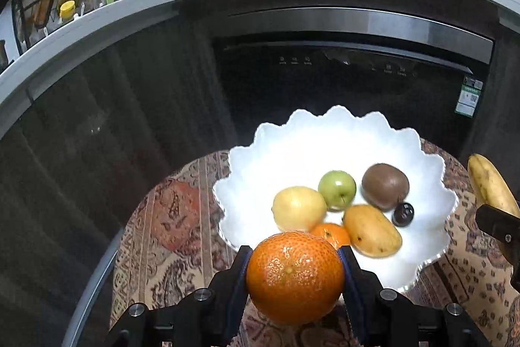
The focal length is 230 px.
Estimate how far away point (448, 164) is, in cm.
33.8
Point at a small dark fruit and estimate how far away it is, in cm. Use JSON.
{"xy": [402, 216], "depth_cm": 25.7}
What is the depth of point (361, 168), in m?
0.334
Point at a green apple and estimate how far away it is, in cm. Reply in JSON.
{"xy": [335, 185], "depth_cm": 27.2}
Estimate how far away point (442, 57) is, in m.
0.307
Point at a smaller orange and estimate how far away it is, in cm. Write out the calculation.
Position in the image: (329, 231)
Edge pixels: (318, 224), (349, 244)
Size in the image = √((349 − 318)² + (244 − 224)²) = 37 px
Real size ≈ 4.0 cm
Depth = focal length × real size ÷ size in the image = 230 × 4.0 ÷ 37 = 24.9 cm
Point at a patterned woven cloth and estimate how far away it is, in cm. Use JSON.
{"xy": [171, 251], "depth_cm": 28.1}
